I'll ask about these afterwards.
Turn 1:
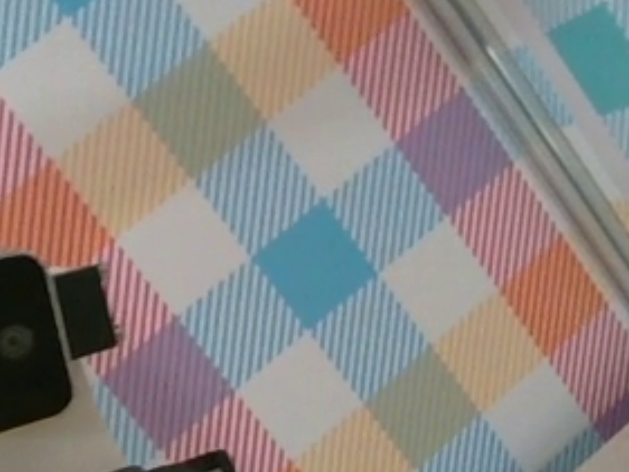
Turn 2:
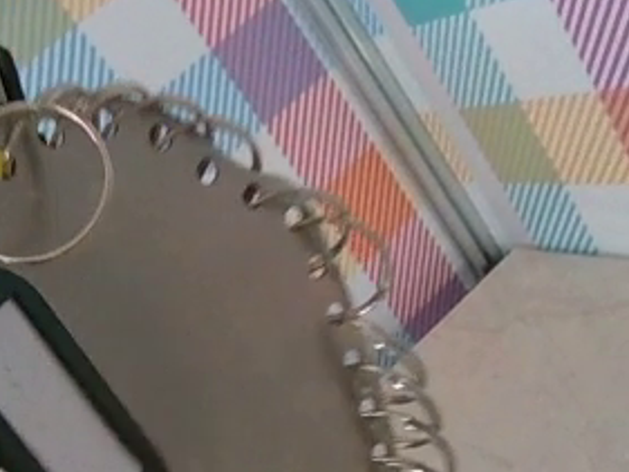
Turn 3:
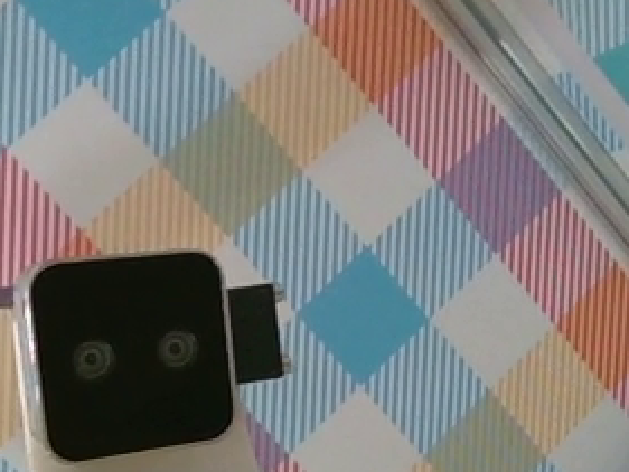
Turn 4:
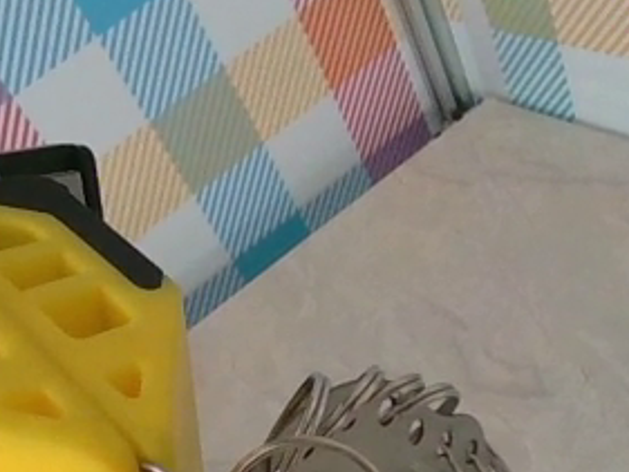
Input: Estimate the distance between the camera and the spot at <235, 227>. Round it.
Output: Approx. 89 cm
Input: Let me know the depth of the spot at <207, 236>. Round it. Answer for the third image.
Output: Approx. 75 cm
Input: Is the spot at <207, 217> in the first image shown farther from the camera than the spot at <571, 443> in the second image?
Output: Yes
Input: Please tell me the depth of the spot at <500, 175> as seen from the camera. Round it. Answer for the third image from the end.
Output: Approx. 86 cm
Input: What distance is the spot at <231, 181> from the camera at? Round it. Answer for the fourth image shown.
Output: Approx. 87 cm
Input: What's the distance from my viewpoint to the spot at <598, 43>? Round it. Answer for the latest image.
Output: Approx. 74 cm
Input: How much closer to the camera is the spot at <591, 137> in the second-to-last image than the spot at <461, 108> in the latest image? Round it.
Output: 15 cm
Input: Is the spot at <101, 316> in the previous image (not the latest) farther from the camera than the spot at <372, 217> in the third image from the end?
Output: No
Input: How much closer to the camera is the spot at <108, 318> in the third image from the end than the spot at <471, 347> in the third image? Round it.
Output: 67 cm
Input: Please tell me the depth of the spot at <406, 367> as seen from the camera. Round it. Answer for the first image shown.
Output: Approx. 84 cm
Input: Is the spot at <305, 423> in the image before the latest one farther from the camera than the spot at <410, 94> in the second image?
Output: No
